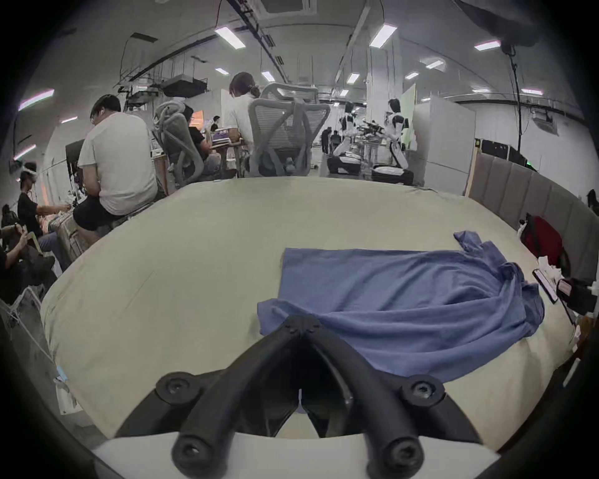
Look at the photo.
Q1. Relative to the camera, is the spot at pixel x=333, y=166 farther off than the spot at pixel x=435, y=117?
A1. Yes.

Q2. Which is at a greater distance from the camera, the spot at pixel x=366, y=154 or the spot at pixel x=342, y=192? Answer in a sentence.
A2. My answer is the spot at pixel x=366, y=154.

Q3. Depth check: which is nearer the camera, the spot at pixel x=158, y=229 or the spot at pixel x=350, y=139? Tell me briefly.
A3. Going with the spot at pixel x=158, y=229.

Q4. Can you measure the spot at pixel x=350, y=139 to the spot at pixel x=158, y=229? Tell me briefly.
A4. ~11.9 ft

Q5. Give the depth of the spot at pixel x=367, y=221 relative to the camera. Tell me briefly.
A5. Estimated at 1.6 ft.

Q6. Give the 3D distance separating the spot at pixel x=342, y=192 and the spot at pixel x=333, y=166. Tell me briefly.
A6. roughly 9.7 ft

